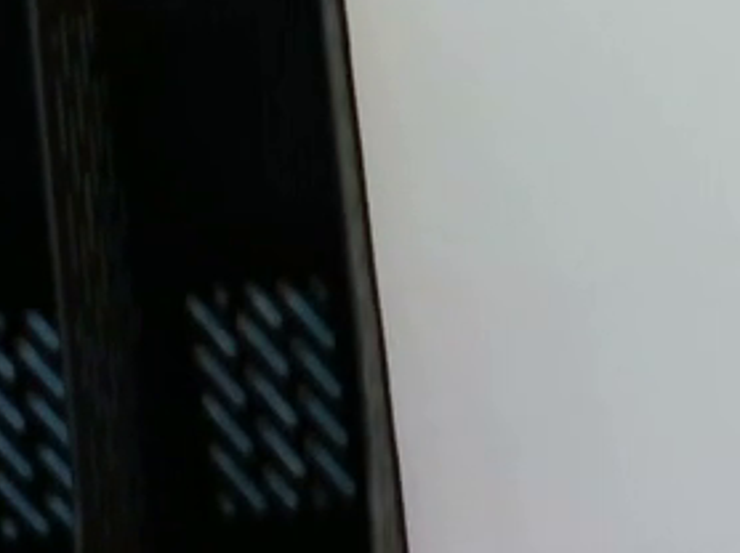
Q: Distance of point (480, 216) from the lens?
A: 59 centimetres
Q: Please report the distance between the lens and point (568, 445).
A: 61 centimetres
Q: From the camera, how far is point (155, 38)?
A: 55 centimetres
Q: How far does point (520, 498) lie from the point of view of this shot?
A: 62 centimetres
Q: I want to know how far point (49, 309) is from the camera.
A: 58 centimetres
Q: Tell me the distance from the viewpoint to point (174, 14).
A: 55 centimetres
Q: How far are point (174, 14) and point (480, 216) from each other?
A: 13 centimetres
